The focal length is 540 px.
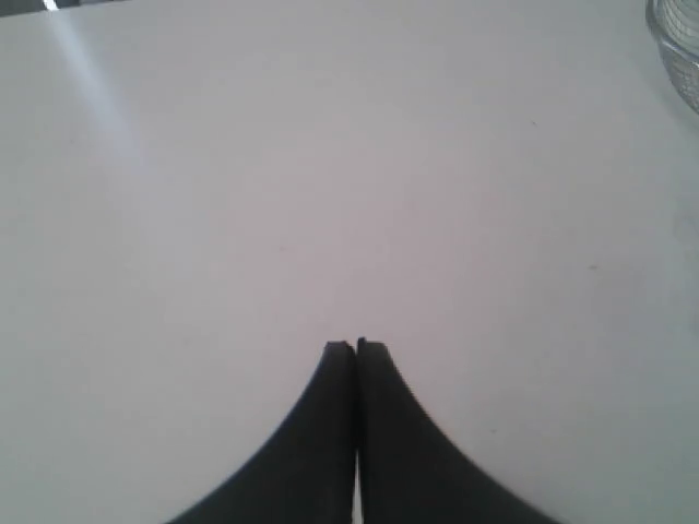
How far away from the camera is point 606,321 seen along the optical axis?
0.849 feet

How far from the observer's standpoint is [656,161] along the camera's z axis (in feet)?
1.105

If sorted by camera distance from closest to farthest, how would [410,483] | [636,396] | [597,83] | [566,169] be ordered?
[410,483]
[636,396]
[566,169]
[597,83]

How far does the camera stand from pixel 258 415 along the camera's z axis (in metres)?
0.244

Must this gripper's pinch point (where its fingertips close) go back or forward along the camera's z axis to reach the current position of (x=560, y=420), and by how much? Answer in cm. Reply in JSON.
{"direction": "forward", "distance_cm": 10.7}

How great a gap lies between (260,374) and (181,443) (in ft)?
0.146

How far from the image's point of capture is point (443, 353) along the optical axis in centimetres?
25.5

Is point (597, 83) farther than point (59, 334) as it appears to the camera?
Yes

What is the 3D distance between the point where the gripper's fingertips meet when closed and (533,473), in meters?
0.132

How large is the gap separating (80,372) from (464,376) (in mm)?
189

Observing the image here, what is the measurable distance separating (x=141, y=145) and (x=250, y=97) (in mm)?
97

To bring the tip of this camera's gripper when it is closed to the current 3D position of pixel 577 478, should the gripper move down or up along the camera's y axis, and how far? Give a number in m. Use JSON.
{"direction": "down", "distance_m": 0.061}

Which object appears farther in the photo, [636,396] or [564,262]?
[564,262]

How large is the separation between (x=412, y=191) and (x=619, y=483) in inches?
7.62

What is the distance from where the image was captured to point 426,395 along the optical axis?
0.788 ft

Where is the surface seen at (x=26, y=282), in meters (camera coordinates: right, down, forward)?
(-0.191, 0.026, 0.322)

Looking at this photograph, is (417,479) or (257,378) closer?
(417,479)

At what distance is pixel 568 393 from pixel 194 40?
48.3 centimetres

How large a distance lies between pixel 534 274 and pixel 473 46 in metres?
0.264

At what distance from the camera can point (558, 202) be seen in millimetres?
321

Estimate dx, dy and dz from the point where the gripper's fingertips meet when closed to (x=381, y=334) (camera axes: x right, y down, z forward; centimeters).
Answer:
(1.5, 1.6, 14.7)

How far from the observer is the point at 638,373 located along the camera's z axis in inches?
9.36

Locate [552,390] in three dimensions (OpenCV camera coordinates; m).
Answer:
(0.089, 0.067, 0.236)

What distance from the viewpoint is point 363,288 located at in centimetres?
28.9

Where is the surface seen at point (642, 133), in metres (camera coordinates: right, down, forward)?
(0.194, -0.069, 0.358)

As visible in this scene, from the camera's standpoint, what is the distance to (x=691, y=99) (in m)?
0.324

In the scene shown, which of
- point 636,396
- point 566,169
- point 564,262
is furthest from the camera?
point 566,169
